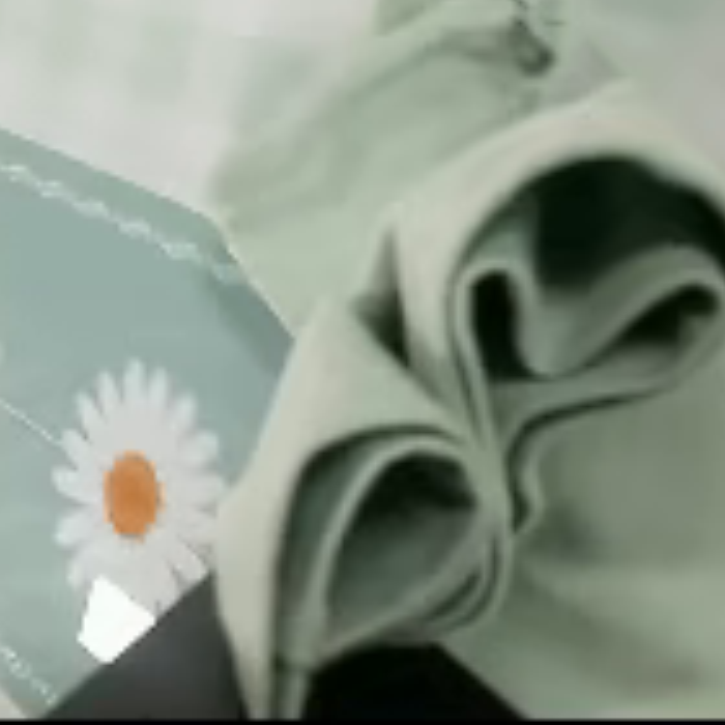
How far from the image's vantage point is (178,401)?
54.3 cm

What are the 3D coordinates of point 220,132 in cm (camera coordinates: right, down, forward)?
(-6.5, -10.6, 53.8)

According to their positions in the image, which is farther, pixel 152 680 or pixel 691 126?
pixel 691 126

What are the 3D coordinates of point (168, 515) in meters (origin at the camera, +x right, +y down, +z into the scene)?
(-0.089, 0.070, 0.541)

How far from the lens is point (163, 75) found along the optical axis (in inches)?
22.33

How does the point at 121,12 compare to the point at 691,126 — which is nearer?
the point at 691,126

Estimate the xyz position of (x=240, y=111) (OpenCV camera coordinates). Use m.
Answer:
(-0.055, -0.113, 0.531)

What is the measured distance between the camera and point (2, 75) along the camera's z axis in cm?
65.3

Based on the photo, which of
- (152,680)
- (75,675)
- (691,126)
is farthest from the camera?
(75,675)

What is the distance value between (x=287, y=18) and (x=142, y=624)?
0.28 metres

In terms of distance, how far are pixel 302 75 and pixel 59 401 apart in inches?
8.53

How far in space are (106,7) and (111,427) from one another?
214 mm

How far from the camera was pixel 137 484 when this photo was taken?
1.833 ft

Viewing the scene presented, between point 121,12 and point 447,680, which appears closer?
point 447,680

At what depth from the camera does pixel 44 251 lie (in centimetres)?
61.9

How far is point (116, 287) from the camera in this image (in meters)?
0.58

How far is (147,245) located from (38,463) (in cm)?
13.6

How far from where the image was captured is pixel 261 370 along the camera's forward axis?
50.8 cm

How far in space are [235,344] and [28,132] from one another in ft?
0.68

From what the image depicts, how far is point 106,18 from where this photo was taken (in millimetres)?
595

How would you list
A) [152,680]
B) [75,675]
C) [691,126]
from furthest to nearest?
[75,675]
[691,126]
[152,680]

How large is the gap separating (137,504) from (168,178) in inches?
6.15

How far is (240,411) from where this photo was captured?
0.52m
